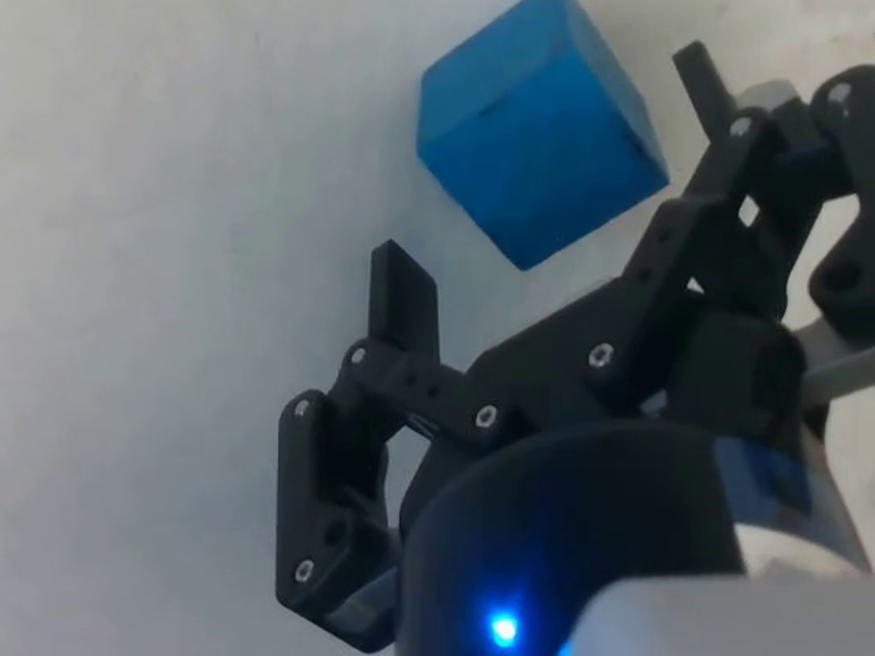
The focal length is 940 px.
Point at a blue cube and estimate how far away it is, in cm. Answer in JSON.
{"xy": [536, 134], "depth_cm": 24.0}
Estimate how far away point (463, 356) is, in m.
0.353
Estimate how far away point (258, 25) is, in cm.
27.8
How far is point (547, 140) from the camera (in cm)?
24.1
